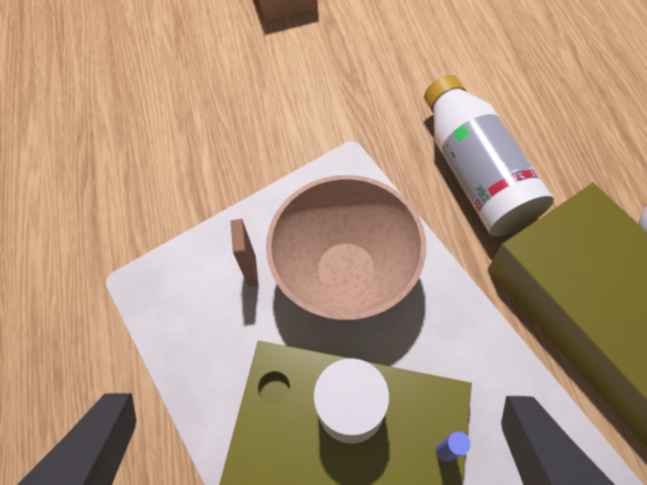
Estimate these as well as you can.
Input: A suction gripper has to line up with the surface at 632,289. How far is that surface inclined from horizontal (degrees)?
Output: 0 deg.
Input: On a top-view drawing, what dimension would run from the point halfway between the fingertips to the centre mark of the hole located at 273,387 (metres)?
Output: 0.061 metres.
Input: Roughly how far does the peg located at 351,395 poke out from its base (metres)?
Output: 0.041 metres.
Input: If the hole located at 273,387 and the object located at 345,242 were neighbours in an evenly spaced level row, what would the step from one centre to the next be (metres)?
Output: 0.098 metres.
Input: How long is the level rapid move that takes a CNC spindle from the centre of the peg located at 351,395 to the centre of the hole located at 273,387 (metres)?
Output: 0.049 metres.
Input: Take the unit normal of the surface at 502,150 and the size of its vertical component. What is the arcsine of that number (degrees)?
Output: 85 deg.
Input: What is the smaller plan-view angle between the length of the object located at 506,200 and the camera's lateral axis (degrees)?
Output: 69 deg.
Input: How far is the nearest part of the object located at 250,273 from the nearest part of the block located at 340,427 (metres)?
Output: 0.047 metres.
